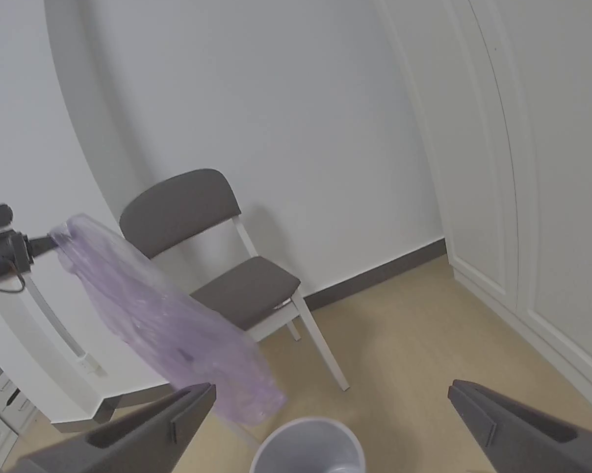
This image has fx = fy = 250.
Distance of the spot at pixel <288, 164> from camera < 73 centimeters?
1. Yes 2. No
2.
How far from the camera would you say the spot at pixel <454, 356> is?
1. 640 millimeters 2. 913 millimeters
1.
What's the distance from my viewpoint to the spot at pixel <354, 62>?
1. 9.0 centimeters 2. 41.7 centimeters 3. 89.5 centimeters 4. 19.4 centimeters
3.
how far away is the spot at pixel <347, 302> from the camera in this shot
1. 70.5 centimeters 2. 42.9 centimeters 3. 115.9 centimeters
3.
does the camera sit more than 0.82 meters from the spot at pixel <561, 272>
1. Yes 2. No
2.
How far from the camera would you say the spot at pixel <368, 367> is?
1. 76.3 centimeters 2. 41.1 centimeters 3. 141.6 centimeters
1.
